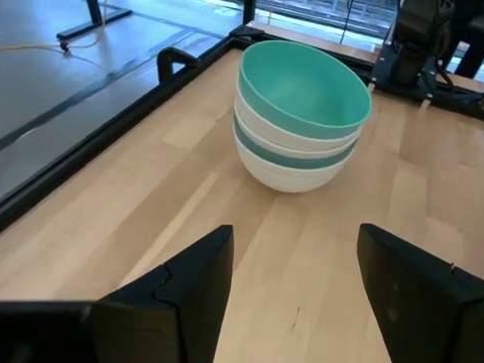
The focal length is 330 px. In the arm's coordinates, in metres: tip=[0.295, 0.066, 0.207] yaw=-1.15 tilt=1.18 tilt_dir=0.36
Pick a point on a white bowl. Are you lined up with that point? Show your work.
White bowl: at (261, 127)
Going straight down, the gripper lands: below the image
Offset right in the image ≈ -0.003 m
Offset up in the image ≈ 0.211 m
Image right, in the arm's axes = (cos(yaw), sin(yaw)) = (cos(-1.15), sin(-1.15)) = (0.408, -0.913)
Image up, in the arm's axes = (-sin(yaw), cos(yaw)) = (0.913, 0.408)
Move = offset right × image right + offset up × image up = -0.003 × (0.408, -0.913) + 0.211 × (0.913, 0.408) = (0.191, 0.089) m
Target = tip + move = (0.295, 0.066) + (0.191, 0.089) = (0.486, 0.155) m
Length of the move = √(0.191² + 0.089²) = 0.211 m
Lined up (within 0.02 m)? 0.211 ≥ 0.02, so no
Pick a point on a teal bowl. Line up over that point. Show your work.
Teal bowl: at (307, 94)
Going straight down, the gripper lands: below the image
Offset right in the image ≈ 0.054 m
Offset up in the image ≈ 0.310 m
Image right, in the arm's axes = (cos(yaw), sin(yaw)) = (cos(-1.15), sin(-1.15)) = (0.408, -0.913)
Image up, in the arm's axes = (-sin(yaw), cos(yaw)) = (0.913, 0.408)
Move = offset right × image right + offset up × image up = 0.054 × (0.408, -0.913) + 0.310 × (0.913, 0.408) = (0.305, 0.077) m
Target = tip + move = (0.295, 0.066) + (0.305, 0.077) = (0.600, 0.143) m
Length of the move = √(0.305² + 0.077²) = 0.315 m
Lined up already (within 0.02 m)? 0.315 ≥ 0.02, so no
